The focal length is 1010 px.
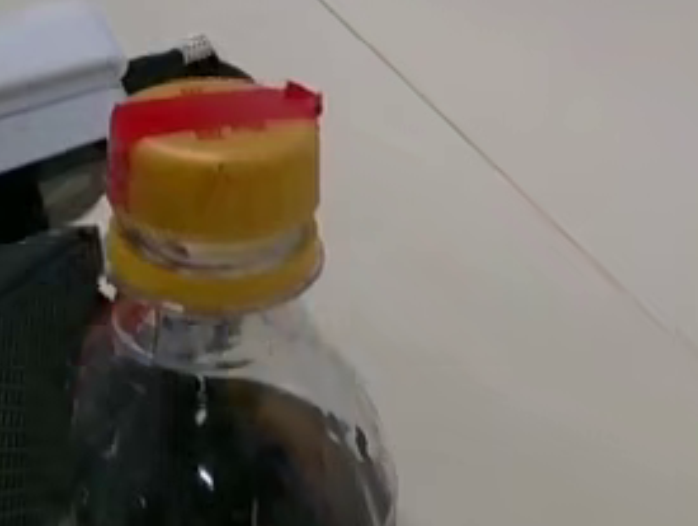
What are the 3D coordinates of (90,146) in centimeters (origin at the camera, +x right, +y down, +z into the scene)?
(-4.4, -2.0, 16.8)

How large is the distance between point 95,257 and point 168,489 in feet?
0.179

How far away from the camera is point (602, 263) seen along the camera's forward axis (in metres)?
0.433

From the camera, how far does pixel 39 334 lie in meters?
0.087

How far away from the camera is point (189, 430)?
14.6cm

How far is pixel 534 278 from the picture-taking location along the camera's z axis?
42.2 centimetres

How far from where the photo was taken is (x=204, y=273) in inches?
5.19

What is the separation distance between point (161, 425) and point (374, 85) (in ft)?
1.421

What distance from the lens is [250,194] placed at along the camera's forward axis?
126 millimetres

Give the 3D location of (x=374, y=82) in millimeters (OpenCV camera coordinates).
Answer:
(14, -103, 562)

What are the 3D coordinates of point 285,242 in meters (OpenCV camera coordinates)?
(-0.008, -0.003, 0.134)

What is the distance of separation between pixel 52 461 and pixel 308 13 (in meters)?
0.579

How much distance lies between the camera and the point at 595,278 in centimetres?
42.4

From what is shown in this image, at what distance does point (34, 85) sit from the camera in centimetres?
16.1

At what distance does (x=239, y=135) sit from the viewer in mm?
128

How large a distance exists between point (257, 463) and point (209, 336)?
0.82 inches

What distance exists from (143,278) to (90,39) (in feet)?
0.179
